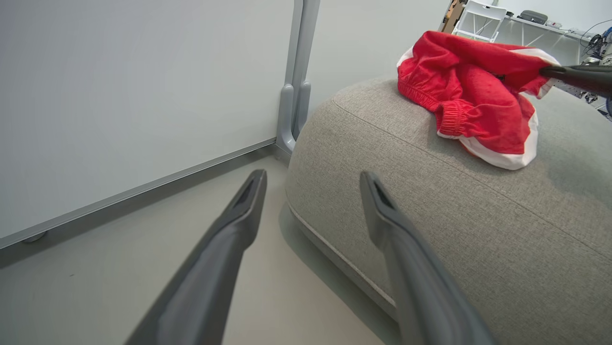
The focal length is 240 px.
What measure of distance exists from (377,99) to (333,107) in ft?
0.21

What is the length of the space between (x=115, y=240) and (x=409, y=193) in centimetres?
53.3

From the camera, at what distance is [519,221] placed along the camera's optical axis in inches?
8.90

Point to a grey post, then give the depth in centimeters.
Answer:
(293,96), 66.9 centimeters

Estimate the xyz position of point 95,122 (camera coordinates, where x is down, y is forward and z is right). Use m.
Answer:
(-0.064, 0.351, -0.331)

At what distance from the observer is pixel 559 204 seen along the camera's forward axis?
0.22 m

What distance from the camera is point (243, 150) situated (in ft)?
2.08

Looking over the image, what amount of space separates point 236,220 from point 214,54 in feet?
1.49

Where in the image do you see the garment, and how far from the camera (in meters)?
(478,96), 0.268 meters

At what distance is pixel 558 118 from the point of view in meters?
0.38

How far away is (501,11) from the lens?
2584 mm

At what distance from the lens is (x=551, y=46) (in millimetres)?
2724

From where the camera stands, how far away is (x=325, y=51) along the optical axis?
668 millimetres

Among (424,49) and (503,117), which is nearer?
(503,117)

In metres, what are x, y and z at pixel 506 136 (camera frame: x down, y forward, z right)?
(-0.027, 0.228, 0.197)

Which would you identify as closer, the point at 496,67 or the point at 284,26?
the point at 496,67

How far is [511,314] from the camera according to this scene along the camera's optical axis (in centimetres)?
23.1

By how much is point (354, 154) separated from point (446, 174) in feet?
0.36

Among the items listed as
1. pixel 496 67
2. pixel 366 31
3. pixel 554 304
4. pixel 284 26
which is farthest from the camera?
pixel 366 31
